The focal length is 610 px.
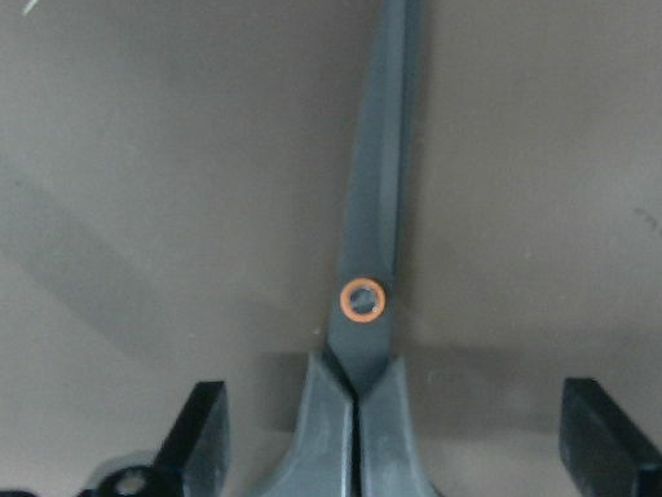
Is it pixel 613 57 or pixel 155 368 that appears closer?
pixel 613 57

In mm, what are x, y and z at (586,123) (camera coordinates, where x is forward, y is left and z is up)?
(143, -61, 30)

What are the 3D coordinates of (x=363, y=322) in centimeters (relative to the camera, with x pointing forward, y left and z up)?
(15.5, -0.8, -1.9)

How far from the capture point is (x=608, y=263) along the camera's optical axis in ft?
0.487

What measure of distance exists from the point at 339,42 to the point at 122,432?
0.119 metres

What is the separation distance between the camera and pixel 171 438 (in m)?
0.119

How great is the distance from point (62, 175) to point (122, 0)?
0.151 ft

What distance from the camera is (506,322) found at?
0.504 feet

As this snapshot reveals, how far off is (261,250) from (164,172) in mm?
31

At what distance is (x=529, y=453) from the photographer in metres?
0.159

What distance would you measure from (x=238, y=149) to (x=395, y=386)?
0.071 metres

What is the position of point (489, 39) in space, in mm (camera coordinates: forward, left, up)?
(142, -37, 49)

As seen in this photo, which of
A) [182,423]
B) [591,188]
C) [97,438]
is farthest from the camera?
[97,438]

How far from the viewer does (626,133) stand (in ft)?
0.468

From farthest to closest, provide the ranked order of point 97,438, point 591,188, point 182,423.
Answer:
point 97,438, point 591,188, point 182,423

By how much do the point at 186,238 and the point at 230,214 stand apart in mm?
13

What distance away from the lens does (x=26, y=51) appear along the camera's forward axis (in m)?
0.153

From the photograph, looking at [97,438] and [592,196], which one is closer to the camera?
[592,196]

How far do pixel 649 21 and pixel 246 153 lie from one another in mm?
101

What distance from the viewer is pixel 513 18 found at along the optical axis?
14.1cm

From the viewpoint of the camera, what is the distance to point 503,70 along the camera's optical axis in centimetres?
14.3

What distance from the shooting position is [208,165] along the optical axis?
0.503ft
